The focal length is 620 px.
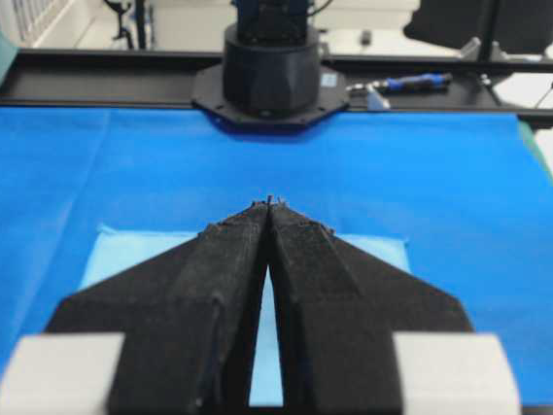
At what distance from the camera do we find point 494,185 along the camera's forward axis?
689 millimetres

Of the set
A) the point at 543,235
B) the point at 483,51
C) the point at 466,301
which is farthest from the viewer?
the point at 483,51

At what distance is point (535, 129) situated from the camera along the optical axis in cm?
82.8

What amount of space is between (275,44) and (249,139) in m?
0.124

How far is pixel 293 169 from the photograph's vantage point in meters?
0.708

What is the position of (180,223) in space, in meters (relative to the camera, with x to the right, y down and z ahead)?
(-0.096, 0.016, 0.616)

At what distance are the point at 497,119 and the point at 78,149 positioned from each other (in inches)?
21.59

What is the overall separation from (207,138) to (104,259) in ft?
2.126

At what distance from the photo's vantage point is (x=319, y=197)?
2.164ft

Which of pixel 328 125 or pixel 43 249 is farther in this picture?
pixel 328 125

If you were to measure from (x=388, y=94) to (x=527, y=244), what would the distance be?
375 mm

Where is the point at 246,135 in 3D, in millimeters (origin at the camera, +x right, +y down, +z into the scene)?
(-38, -91, 780)

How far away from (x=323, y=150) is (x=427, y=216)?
0.561 feet

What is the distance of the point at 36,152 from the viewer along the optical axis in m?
0.734

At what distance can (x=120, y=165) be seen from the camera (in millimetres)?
710

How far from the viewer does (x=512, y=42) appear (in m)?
1.768

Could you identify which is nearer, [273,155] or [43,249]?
[43,249]

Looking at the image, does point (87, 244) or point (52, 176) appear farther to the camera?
point (52, 176)

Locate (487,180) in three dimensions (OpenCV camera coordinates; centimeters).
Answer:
(23.6, -3.1, 69.7)

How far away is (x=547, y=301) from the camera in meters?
0.095

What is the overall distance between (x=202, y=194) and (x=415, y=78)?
0.434 m

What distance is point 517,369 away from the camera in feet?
1.331

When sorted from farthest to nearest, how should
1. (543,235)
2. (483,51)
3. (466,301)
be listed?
(483,51) → (543,235) → (466,301)
